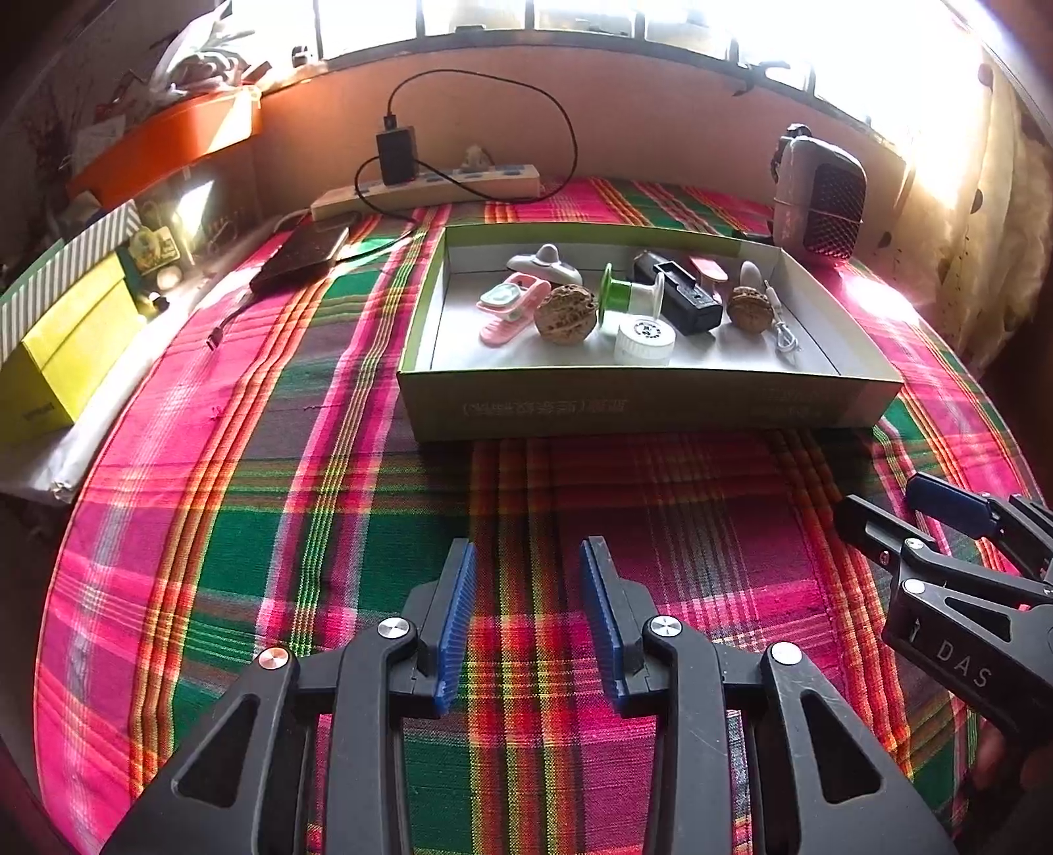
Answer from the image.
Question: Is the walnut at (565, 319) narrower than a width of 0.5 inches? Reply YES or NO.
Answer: NO

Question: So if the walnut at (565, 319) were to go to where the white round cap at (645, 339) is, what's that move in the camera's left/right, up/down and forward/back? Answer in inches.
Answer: right by 1.4, then down by 0.4, then back by 0.4

